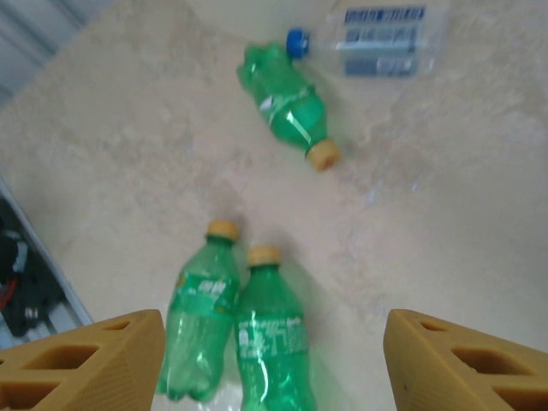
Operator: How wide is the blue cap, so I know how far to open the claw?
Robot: 0.025 meters
